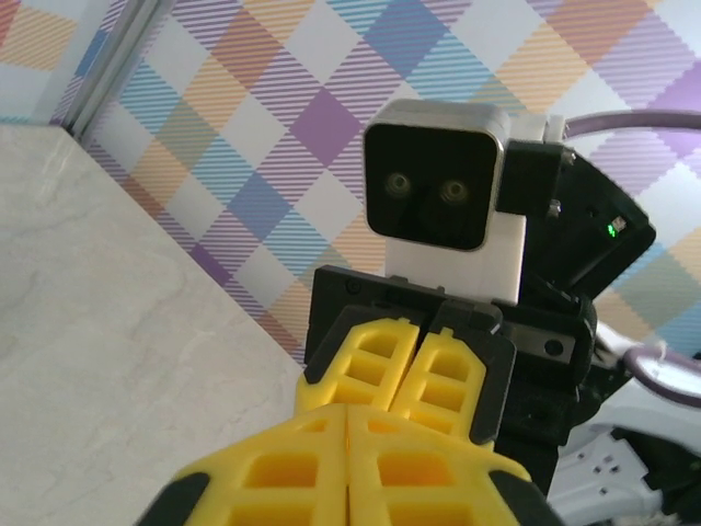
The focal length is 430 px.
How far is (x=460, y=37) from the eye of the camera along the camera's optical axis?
23.60 inches

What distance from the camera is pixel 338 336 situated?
13.2 cm

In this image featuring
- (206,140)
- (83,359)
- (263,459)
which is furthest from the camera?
(206,140)

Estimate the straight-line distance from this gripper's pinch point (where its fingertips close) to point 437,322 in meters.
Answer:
0.055

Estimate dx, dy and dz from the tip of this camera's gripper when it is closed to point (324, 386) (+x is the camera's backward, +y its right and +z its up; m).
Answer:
(-0.023, -0.006, 0.002)

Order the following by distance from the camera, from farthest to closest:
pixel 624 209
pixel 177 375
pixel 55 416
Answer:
pixel 177 375, pixel 55 416, pixel 624 209

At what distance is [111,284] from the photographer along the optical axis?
0.550 meters

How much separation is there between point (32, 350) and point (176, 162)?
42.4cm

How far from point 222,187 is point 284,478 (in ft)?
2.367

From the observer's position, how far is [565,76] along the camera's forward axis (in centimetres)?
58.3

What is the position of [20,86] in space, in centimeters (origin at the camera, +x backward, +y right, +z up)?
(-62.3, -47.4, 26.1)

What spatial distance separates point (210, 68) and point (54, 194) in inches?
12.12

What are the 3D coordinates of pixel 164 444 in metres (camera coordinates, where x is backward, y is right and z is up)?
(-0.451, -0.190, -0.190)

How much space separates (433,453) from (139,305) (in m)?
0.567

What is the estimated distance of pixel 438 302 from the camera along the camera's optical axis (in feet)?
0.494

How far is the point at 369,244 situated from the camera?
710 millimetres

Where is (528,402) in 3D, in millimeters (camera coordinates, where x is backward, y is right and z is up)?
(-148, 64, -48)

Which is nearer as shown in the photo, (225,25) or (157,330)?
(157,330)

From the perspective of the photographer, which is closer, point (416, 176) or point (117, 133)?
point (416, 176)

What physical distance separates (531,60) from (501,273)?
558 mm

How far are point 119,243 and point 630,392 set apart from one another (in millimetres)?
621

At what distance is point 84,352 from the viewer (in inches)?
18.10

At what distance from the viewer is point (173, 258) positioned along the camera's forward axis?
2.221ft

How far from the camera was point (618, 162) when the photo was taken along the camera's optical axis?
0.600 meters

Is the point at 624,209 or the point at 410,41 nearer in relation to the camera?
the point at 624,209

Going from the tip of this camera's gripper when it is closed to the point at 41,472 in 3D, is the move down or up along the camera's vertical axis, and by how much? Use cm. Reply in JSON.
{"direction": "down", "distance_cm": 13.9}

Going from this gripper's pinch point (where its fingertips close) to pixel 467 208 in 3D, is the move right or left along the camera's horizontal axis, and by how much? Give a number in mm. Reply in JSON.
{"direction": "right", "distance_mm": 38}
